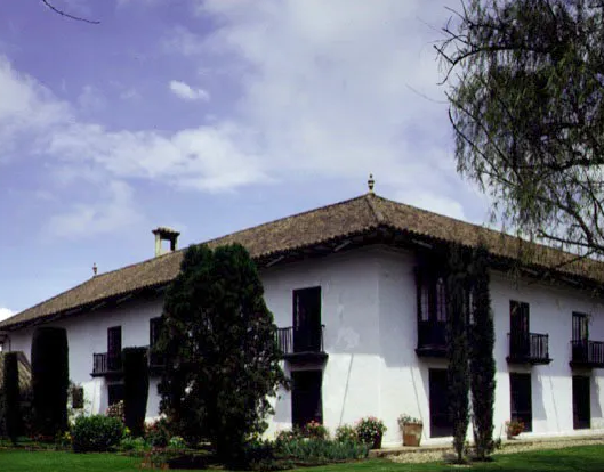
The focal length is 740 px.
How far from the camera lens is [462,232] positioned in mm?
25754

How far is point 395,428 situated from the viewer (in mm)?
19960

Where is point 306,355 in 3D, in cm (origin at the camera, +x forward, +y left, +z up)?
(2103, -13, -341)

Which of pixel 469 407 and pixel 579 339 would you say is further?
pixel 579 339

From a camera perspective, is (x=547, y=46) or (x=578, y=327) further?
(x=578, y=327)

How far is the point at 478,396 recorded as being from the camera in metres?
15.9

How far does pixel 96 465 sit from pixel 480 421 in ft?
27.5

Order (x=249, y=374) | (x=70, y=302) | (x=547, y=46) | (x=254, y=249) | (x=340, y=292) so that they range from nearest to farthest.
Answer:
(x=547, y=46), (x=249, y=374), (x=340, y=292), (x=254, y=249), (x=70, y=302)

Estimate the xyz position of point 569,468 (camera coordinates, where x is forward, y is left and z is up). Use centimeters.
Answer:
(1454, -534, -465)

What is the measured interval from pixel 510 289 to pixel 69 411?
1825 cm

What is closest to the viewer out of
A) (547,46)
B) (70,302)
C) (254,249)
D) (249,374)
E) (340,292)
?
(547,46)

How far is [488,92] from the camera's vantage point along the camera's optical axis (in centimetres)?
954

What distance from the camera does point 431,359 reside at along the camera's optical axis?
69.4 ft

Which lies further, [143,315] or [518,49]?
[143,315]

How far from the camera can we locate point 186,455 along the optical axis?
1723cm

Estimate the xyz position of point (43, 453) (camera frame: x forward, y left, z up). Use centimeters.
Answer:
(1984, 693, -585)

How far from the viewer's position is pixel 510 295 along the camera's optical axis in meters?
24.0

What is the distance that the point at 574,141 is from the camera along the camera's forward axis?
8.69 m

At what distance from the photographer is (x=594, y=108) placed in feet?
28.0

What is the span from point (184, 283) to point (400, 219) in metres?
8.39

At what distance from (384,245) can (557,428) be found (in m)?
10.3

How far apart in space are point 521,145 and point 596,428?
2146 cm

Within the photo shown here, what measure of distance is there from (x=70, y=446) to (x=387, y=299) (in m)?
10.3
